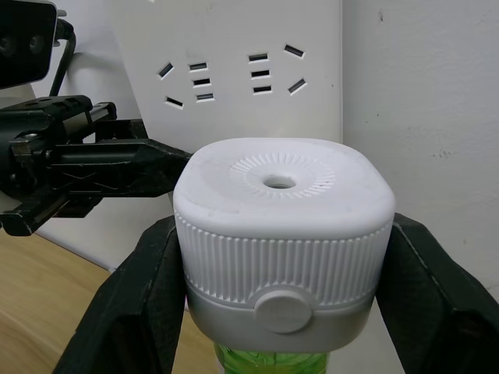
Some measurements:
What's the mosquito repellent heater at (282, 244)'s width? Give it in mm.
Maybe 50mm.
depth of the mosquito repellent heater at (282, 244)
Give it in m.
It's 0.064m away.
